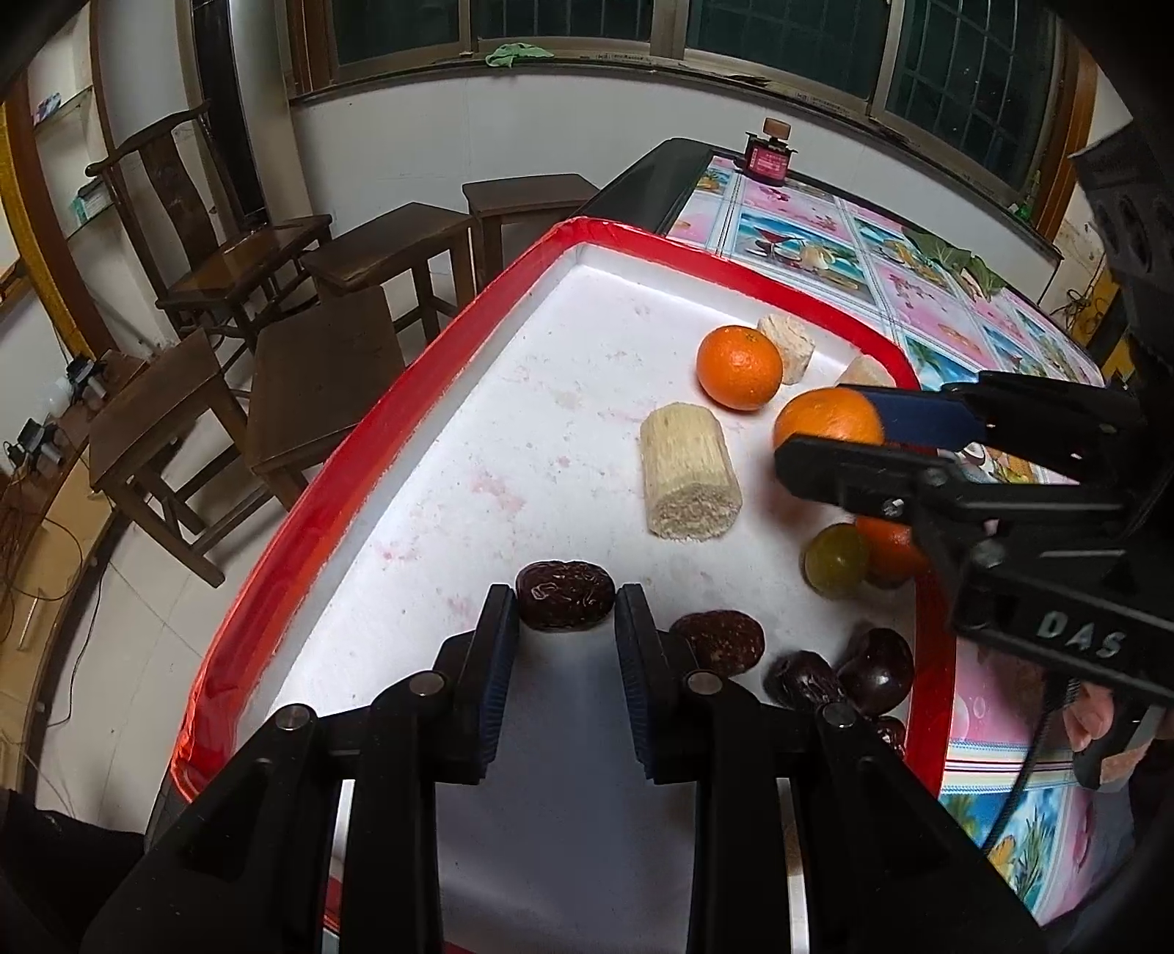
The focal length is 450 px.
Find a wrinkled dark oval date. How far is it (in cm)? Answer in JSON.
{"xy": [560, 594], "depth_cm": 11.9}
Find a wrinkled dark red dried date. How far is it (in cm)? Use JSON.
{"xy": [800, 680], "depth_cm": 10.9}
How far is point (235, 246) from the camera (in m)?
0.981
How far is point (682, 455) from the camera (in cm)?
13.5
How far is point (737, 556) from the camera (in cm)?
14.6
